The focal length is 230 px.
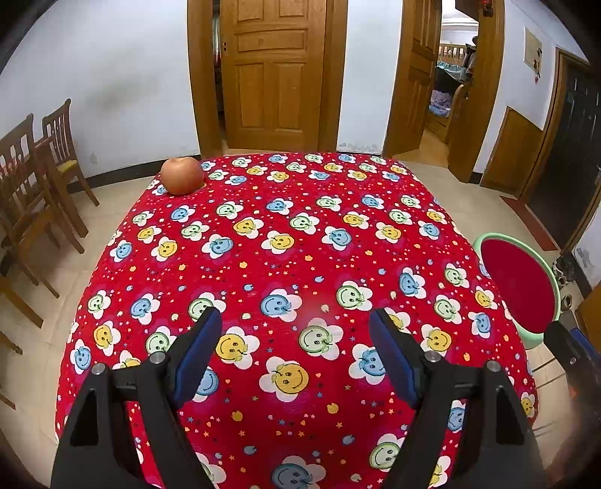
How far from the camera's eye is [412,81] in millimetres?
1394

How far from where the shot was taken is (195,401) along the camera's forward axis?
14.4 centimetres

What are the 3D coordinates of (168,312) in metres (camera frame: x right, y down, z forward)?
(-0.130, 0.063, 0.201)

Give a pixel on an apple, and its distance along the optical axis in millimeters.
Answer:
[182, 176], 328 millimeters

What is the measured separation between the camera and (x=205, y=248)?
0.266 m

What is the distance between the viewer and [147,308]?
20.1 centimetres

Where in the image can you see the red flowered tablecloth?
(301,241)

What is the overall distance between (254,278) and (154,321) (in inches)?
4.61

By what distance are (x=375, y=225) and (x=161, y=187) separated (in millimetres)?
381

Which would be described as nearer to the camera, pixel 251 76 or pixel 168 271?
pixel 168 271

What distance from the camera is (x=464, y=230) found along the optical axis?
119.1 cm

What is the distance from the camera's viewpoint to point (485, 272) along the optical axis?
0.812 ft

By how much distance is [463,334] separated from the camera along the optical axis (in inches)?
7.36

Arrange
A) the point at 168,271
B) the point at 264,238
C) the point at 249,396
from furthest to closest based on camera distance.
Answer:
1. the point at 264,238
2. the point at 168,271
3. the point at 249,396

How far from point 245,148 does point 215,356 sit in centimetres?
192.3

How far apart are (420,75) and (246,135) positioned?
1.663 m

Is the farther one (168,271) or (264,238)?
(264,238)

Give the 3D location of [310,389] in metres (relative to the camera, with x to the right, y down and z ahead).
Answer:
(0.011, 0.112, 0.159)

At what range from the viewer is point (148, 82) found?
1008 millimetres
